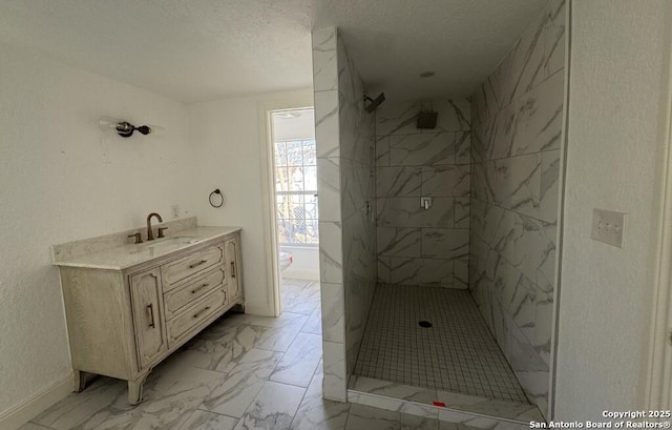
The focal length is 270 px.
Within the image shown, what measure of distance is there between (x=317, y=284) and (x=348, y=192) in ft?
7.36

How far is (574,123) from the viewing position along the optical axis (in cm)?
111

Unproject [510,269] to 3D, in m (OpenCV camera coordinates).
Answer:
(1.17, 0.37, 1.81)

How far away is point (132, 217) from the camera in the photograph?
7.27 ft

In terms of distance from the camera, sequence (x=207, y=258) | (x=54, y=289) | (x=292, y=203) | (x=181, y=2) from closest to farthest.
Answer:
(x=181, y=2) → (x=54, y=289) → (x=207, y=258) → (x=292, y=203)

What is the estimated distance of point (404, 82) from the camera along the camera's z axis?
7.78 ft

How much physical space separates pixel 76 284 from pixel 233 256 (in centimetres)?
115

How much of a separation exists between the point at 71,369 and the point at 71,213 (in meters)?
1.03

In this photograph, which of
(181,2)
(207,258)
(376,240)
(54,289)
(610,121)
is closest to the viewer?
(610,121)

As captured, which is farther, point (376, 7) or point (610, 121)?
point (376, 7)

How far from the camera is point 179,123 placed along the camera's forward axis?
2666mm

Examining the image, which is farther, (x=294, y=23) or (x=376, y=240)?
(x=376, y=240)

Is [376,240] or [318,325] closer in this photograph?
[318,325]

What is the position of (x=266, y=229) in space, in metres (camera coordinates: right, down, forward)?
(-0.69, 0.15, 2.68)

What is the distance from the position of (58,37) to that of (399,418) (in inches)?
110

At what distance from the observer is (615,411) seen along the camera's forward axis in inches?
35.6

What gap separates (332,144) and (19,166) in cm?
181

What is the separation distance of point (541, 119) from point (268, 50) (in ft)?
5.27

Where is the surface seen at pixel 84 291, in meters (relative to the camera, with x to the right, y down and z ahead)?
(-1.57, 0.48, 1.68)

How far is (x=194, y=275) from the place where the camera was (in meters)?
2.15

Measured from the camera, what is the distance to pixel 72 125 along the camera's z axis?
1.81 meters

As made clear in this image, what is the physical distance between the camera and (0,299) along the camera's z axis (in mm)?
1478

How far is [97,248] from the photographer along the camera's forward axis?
192 centimetres
